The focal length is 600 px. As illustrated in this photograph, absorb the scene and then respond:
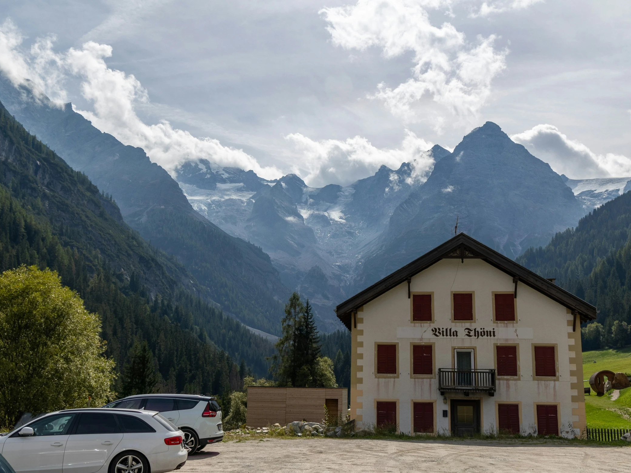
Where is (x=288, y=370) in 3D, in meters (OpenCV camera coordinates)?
(-3.49, 17.31, 77.41)

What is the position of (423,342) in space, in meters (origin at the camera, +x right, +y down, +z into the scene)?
(6.64, 6.51, 36.83)

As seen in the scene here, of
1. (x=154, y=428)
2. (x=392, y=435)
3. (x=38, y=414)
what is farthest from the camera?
(x=38, y=414)

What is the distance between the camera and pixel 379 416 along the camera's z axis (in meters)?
35.9

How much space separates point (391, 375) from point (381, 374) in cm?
59

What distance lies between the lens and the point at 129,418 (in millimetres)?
16541

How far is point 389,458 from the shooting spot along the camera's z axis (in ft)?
71.7

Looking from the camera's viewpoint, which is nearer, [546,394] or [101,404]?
[546,394]

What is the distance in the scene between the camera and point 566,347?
35.8m

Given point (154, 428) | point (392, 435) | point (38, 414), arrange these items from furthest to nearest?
point (38, 414) → point (392, 435) → point (154, 428)

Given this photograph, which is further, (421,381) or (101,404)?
(101,404)

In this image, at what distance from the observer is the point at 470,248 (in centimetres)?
3749

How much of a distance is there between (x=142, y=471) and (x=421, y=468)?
8.61 m

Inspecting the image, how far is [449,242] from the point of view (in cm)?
3704

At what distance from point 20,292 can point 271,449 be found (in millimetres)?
29933

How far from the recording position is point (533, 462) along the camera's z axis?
21.4 meters

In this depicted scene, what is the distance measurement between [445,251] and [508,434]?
440 inches

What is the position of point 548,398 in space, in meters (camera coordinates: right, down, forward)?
(13.75, 9.58, 35.25)

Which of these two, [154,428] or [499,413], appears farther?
[499,413]

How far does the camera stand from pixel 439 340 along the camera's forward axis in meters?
36.8

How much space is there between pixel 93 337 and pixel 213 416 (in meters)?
30.8

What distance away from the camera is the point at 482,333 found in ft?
120

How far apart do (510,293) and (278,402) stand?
71.0 ft
